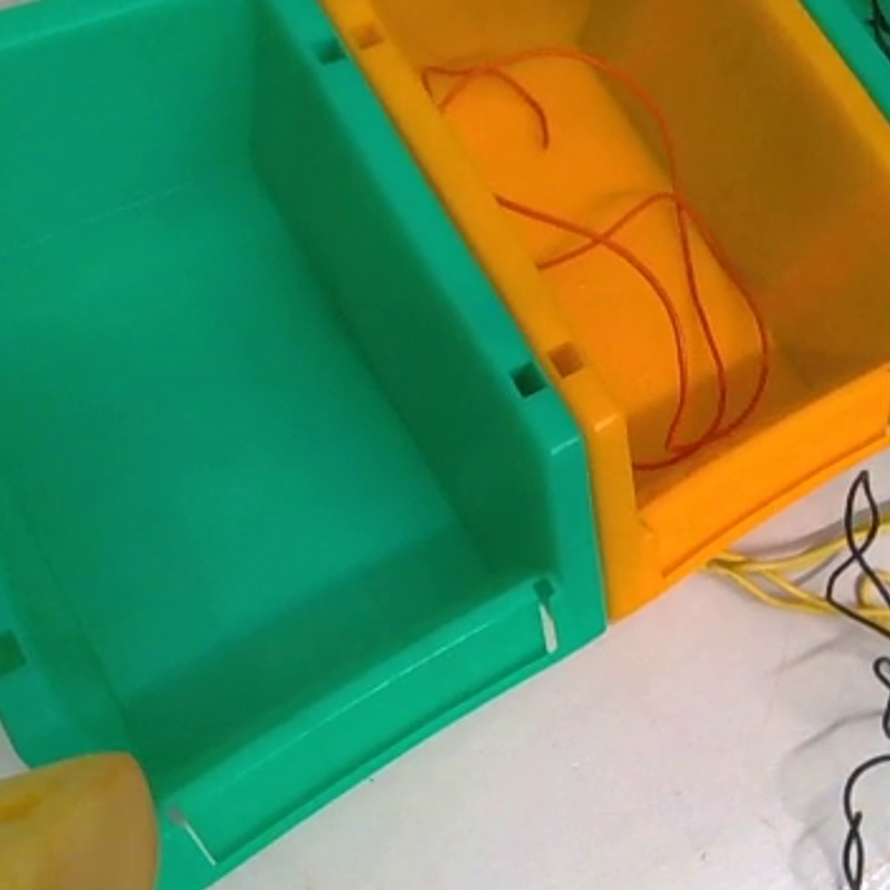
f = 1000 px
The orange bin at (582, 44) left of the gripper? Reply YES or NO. NO
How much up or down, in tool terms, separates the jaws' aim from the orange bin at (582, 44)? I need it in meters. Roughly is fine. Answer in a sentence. In the tool frame, the up-or-down offset from the tool line to the orange bin at (582, 44) is 0.05 metres up.
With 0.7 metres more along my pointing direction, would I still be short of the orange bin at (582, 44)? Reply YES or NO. NO
